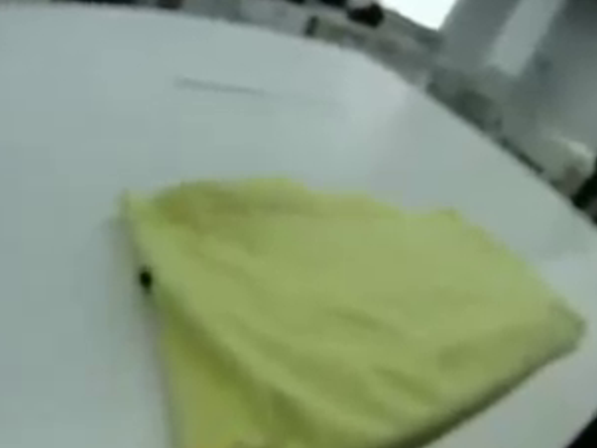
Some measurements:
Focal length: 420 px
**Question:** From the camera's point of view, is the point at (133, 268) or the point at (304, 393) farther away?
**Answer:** the point at (133, 268)

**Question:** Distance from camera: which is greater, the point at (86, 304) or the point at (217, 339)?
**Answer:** the point at (86, 304)

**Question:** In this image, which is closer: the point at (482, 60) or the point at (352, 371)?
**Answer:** the point at (352, 371)

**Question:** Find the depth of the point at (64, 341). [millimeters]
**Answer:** around 187 mm

